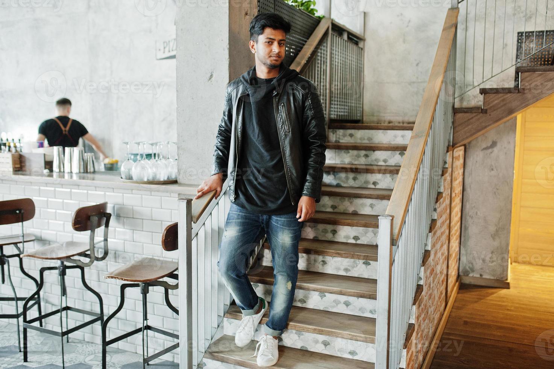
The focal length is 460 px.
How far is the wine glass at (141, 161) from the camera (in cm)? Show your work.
Endpoints: (140, 141), (140, 181)
True size ≈ 29.6 cm
Apparent size = 181 - 141 = 40 px
Distance = focal length * true size / apparent size = 460 * 29.6 / 40 = 340.4 cm
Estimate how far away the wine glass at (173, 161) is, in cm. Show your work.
Endpoints: (171, 141), (173, 180)
True size ≈ 29.4 cm
Apparent size = sqrt((173 - 171)^2 + (180 - 141)^2) = 39 px
Distance = focal length * true size / apparent size = 460 * 29.4 / 39 = 346.8 cm
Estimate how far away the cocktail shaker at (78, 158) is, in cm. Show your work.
Endpoints: (78, 147), (78, 173)
True size ≈ 22.9 cm
Apparent size = 173 - 147 = 26 px
Distance = focal length * true size / apparent size = 460 * 22.9 / 26 = 405.2 cm
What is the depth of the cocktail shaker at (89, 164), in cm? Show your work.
Endpoints: (88, 152), (89, 172)
True size ≈ 18.0 cm
Apparent size = sqrt((89 - 88)^2 + (172 - 152)^2) = 20 px
Distance = focal length * true size / apparent size = 460 * 18.0 / 20 = 414.0 cm
